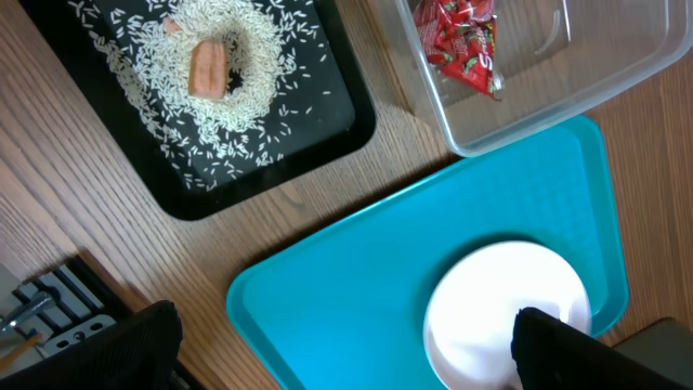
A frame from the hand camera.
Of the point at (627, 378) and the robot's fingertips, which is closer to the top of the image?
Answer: The robot's fingertips
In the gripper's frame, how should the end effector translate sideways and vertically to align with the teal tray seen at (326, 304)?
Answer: 2.3cm to the left / 19.9cm down
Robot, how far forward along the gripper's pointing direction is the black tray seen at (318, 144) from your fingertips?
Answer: Roughly 23.3cm
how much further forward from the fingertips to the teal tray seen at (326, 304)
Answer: Roughly 21.7cm
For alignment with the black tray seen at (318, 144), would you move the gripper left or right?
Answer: Left
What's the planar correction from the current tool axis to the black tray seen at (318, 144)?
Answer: 2.6cm to the left / 2.5cm down
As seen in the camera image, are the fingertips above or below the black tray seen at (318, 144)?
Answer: Below
